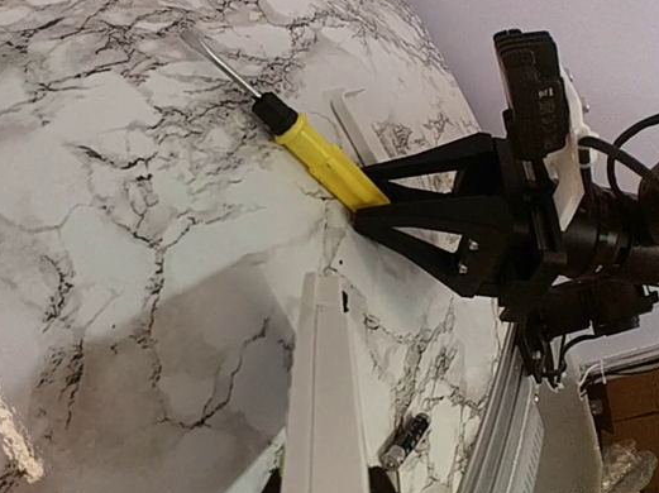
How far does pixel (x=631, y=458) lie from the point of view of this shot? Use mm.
About 1425 mm.
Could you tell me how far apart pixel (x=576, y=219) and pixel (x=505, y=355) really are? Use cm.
About 20.3 cm.
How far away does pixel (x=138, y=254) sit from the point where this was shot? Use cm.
About 13.0 cm.
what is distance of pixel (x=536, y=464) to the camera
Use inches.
About 13.9 in.
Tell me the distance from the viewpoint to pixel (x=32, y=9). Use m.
About 0.119 m.
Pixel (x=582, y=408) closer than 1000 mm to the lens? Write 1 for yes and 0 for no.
1
